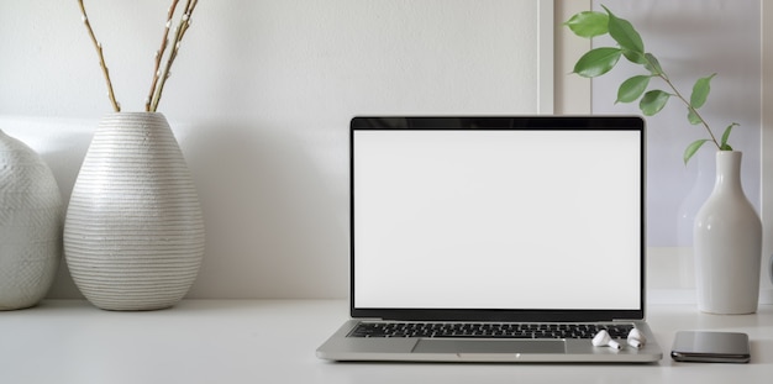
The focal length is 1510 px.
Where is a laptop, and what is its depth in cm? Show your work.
Position in the image: (494, 240)
Edge pixels: (351, 252), (642, 227)
Apparent size = sqrt((642 - 351)**2 + (252 - 227)**2) = 292 px
Real size ~ 29.9 cm
Depth = focal length * real size / apparent size = 1510 * 29.9 / 292 = 154.6 cm
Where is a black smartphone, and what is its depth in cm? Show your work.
Position in the image: (711, 347)
Edge pixels: (672, 347), (750, 348)
Apparent size = sqrt((750 - 672)**2 + (348 - 347)**2) = 78 px
Real size ~ 7.1 cm
Depth = focal length * real size / apparent size = 1510 * 7.1 / 78 = 137.4 cm
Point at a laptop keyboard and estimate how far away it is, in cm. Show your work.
Position in the image: (487, 330)
Edge pixels: (353, 330), (630, 330)
Apparent size = 630 - 353 = 277 px
Real size ~ 27.0 cm
Depth = focal length * real size / apparent size = 1510 * 27.0 / 277 = 147.2 cm
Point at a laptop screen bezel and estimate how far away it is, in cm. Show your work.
Position in the image: (498, 126)
Edge pixels: (350, 212), (643, 210)
Apparent size = sqrt((643 - 350)**2 + (212 - 210)**2) = 293 px
Real size ~ 30.0 cm
Depth = focal length * real size / apparent size = 1510 * 30.0 / 293 = 154.6 cm
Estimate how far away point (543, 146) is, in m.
1.550
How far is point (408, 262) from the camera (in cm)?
155.3
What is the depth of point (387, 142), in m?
1.556
